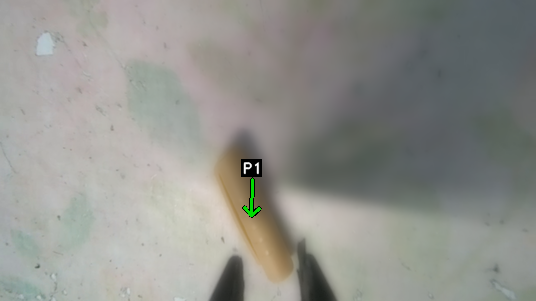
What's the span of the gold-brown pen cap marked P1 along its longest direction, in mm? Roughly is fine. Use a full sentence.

Based on the photo, the length of the gold-brown pen cap marked P1 is estimated at 61 millimetres.

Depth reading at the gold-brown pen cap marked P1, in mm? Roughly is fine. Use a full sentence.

The range from the camera to the gold-brown pen cap marked P1 is 124 millimetres.

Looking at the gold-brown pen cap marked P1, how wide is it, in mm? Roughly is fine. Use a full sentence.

From the image, the width of the gold-brown pen cap marked P1 is estimated at 17 millimetres.

